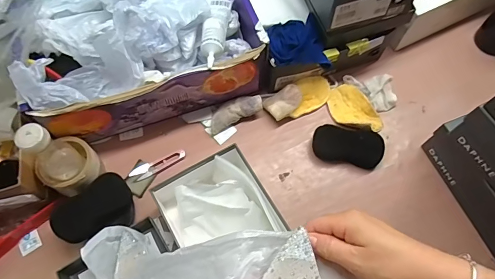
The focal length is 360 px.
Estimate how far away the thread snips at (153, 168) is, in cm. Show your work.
Endpoints: (126, 178), (185, 155)
Physical size: about 11.7 cm
Size in pixels = sqrt((185 - 126)^2 + (178 - 155)^2) = 63 px
Depth = focal length * physical size / size in pixels = 360 * 11.7 / 63 = 66.9 cm
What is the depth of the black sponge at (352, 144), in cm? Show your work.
Endpoints: (312, 138), (384, 152)
Physical size: about 13.7 cm
Size in pixels = sqrt((384 - 312)^2 + (152 - 138)^2) = 73 px
Depth = focal length * physical size / size in pixels = 360 * 13.7 / 73 = 67.6 cm
